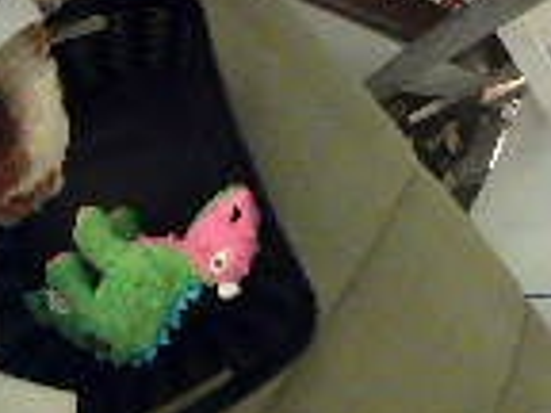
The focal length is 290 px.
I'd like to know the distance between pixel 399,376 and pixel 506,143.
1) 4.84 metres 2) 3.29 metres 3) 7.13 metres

1)

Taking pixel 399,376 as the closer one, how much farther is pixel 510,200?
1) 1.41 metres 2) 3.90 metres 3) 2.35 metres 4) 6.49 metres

3)

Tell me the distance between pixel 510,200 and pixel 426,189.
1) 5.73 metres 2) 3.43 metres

2)

